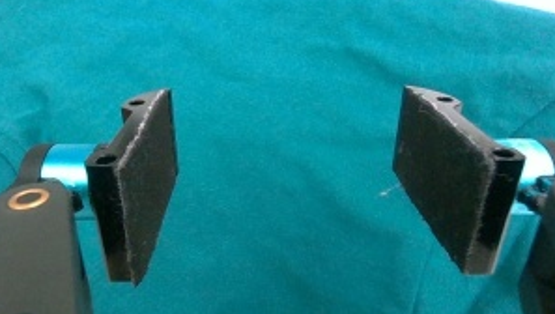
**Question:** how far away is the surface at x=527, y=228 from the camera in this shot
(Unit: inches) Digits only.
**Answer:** 4.7

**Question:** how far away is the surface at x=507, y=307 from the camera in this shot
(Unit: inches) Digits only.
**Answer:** 5.0

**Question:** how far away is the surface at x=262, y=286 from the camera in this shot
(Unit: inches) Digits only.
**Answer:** 5.5

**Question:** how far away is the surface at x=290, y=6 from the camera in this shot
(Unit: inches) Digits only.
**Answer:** 7.6

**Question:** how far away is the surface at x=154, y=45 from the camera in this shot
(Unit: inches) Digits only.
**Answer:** 7.9

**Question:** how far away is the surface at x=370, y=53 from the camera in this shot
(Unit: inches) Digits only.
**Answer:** 6.7

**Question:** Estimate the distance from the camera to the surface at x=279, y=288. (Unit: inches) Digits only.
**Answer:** 5.5

